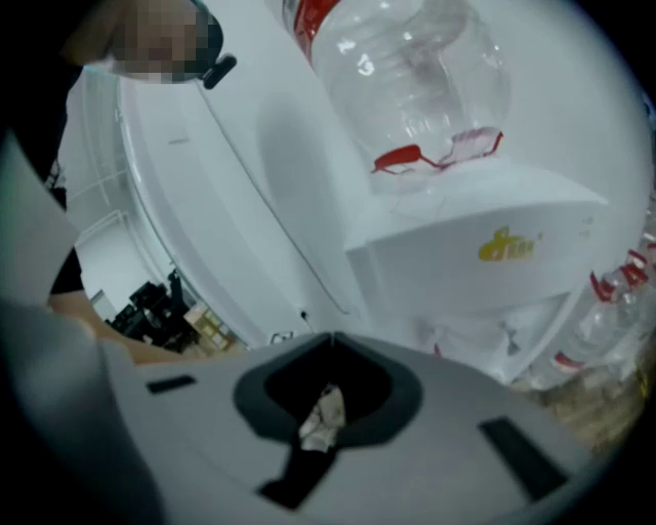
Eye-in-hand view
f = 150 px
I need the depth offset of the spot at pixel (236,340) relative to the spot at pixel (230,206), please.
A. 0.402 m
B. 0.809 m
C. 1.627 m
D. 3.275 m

B

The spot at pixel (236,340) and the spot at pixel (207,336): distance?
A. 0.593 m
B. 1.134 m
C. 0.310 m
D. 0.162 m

C

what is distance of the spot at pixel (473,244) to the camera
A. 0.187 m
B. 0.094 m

B

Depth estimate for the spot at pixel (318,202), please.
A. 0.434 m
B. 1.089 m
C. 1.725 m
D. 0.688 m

A

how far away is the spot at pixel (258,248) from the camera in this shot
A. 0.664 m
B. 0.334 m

A

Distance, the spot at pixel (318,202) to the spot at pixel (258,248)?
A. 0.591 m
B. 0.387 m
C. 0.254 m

B

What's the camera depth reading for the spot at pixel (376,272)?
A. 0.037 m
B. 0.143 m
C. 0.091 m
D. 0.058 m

B

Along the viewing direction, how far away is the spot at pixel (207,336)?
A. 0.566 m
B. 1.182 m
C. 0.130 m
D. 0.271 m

B

